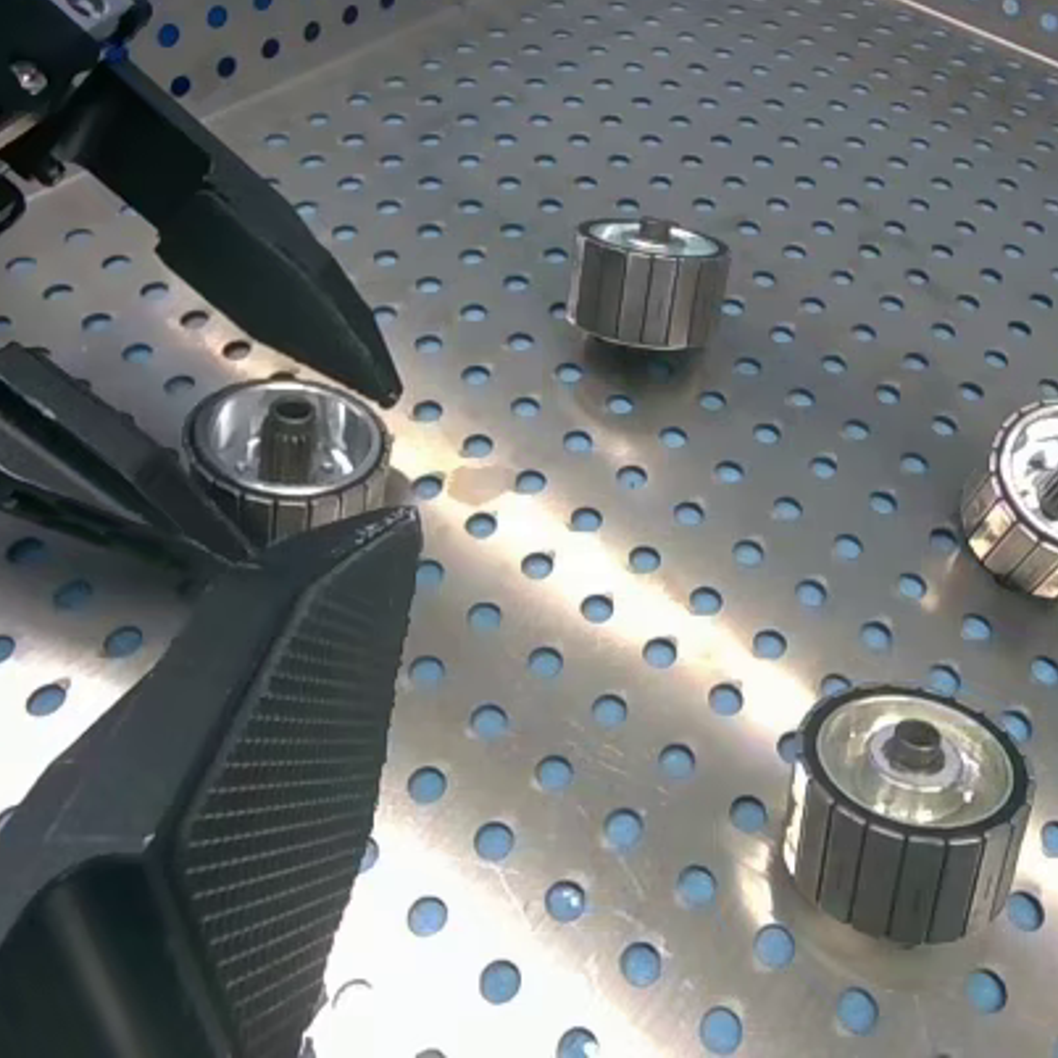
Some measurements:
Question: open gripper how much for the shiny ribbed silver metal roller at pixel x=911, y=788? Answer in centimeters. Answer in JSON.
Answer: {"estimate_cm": 3.6}

